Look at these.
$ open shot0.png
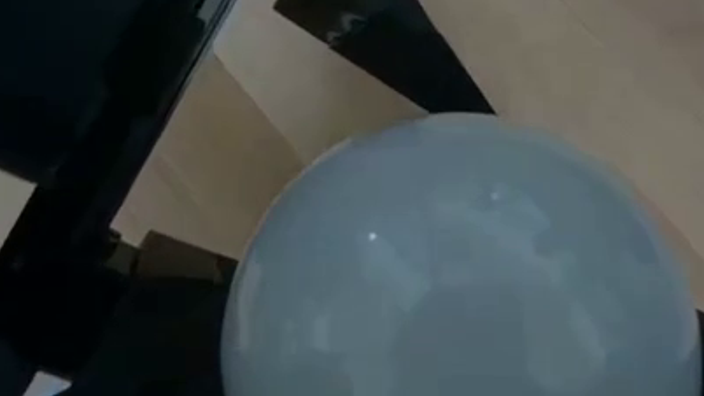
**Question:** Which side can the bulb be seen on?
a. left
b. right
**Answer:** b

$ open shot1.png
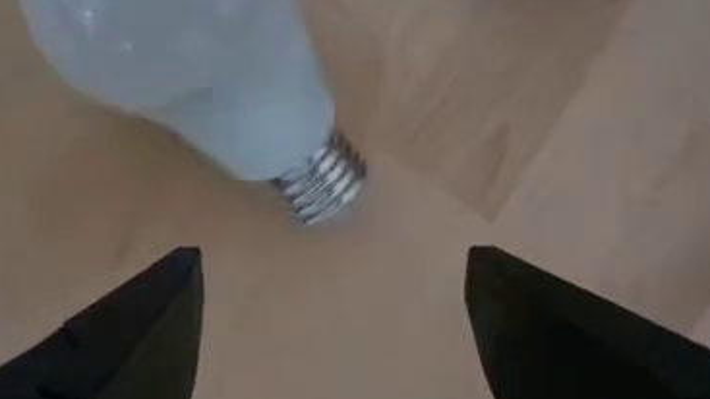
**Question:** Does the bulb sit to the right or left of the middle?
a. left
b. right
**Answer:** a

